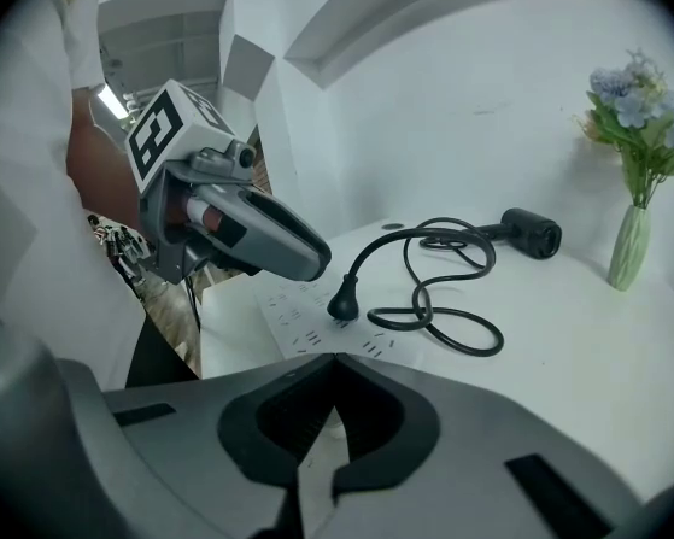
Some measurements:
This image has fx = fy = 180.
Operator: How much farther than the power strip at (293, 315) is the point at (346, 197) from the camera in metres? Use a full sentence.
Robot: The point at (346, 197) is farther from the camera than the power strip at (293, 315) by 0.598 metres.
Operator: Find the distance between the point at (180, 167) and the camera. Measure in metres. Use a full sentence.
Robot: The distance from the camera to the point at (180, 167) comes out to 0.094 metres.
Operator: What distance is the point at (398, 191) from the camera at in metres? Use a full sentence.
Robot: The z-distance from the camera to the point at (398, 191) is 0.569 metres.
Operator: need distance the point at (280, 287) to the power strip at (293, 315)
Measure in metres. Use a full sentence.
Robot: The distance of the point at (280, 287) from the power strip at (293, 315) is about 0.081 metres.
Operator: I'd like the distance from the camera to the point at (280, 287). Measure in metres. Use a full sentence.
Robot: The distance from the camera to the point at (280, 287) is 0.272 metres.
